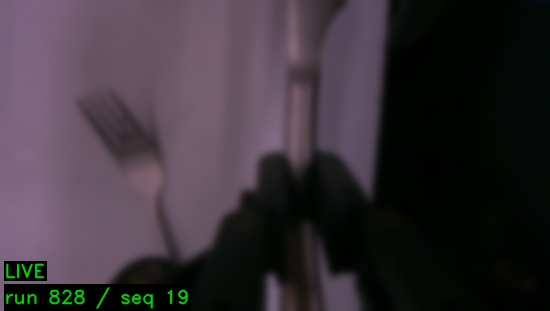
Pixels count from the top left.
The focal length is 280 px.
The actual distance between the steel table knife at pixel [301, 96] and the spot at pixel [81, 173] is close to 149 millimetres.
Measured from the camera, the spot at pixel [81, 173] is 166 millimetres away.
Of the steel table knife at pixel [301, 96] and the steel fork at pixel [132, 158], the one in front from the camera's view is the steel table knife.
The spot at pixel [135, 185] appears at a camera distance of 165 millimetres.
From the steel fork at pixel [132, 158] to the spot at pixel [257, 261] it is 138 millimetres.
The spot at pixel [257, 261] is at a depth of 54 millimetres.
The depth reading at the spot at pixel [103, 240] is 167 millimetres.
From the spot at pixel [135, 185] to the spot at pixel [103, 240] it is 39 millimetres.
